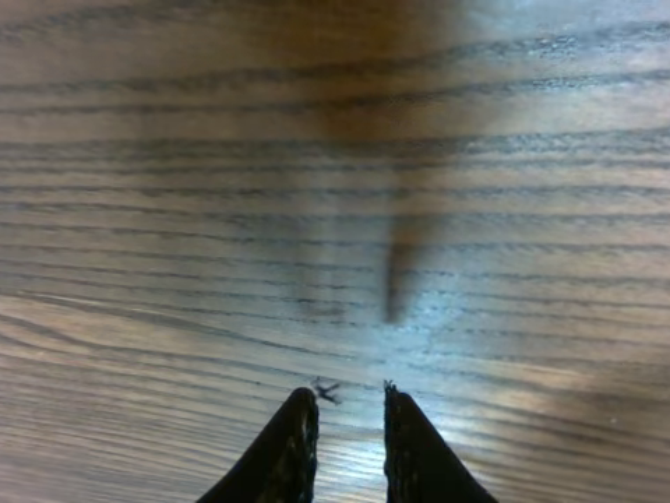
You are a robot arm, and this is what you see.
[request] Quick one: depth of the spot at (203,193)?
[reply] 95 mm
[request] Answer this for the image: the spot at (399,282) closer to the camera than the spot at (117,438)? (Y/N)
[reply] Y
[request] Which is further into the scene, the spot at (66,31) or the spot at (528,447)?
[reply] the spot at (528,447)
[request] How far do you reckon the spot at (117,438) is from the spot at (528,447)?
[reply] 124 mm
